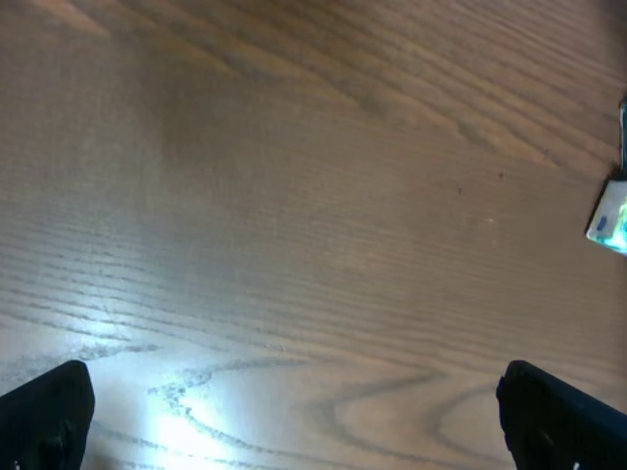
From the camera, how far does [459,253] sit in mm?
336

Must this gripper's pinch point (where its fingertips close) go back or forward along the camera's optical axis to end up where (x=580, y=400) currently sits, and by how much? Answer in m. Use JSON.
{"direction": "back", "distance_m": 0.019}

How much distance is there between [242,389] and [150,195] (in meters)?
0.15

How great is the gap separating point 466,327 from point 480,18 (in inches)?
9.25

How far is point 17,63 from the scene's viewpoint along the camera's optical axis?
0.23 metres

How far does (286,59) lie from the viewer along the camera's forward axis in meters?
0.27

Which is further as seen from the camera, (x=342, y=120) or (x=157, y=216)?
(x=342, y=120)

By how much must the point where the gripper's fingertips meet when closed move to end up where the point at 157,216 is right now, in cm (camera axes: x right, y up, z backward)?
(-9.2, 4.6, -16.7)

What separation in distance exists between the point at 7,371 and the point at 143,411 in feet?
0.28

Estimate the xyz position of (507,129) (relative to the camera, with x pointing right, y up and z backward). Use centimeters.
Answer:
(14.9, 8.1, -33.5)

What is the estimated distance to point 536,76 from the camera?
33.6cm

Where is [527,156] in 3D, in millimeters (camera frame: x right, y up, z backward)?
(169, 63, -344)

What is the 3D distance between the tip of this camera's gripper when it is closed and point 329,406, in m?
0.24

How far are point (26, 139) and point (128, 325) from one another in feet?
0.41

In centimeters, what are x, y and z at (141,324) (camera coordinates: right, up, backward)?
(-11.1, -5.8, -26.7)

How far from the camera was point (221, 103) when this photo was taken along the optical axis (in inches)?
10.41

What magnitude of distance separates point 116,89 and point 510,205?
0.977ft

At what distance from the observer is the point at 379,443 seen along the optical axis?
0.34m

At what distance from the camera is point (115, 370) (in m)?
0.27

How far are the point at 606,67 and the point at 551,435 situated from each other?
1.260 feet

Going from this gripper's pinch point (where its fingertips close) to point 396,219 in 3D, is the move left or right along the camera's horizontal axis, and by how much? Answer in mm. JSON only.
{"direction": "right", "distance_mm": 66}

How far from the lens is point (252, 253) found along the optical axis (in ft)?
0.93

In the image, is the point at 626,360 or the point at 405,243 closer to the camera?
the point at 405,243

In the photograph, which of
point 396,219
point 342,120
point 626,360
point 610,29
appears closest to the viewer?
point 342,120

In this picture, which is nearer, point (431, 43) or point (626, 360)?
point (431, 43)

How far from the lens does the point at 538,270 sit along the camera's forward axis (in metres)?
0.36

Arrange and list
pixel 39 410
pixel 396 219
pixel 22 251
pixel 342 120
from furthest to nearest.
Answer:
pixel 396 219 → pixel 342 120 → pixel 22 251 → pixel 39 410
